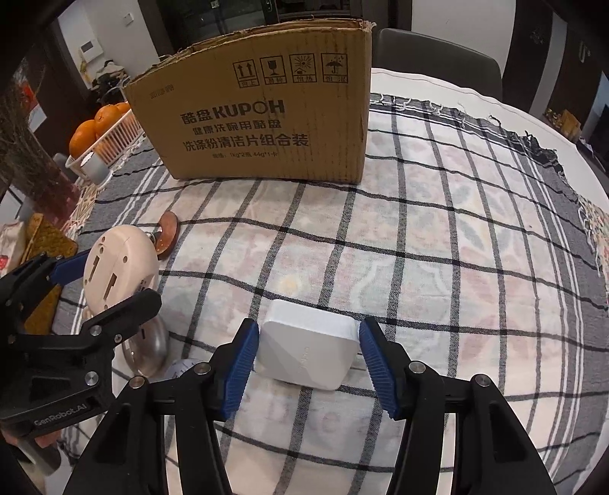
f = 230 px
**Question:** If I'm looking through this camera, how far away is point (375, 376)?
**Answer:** Approximately 9.1 cm.

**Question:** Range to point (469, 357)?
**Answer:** Somewhere near 14.0 cm.

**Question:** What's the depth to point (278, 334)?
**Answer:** 11.8 cm from the camera.

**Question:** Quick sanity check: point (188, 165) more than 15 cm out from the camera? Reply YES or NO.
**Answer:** YES

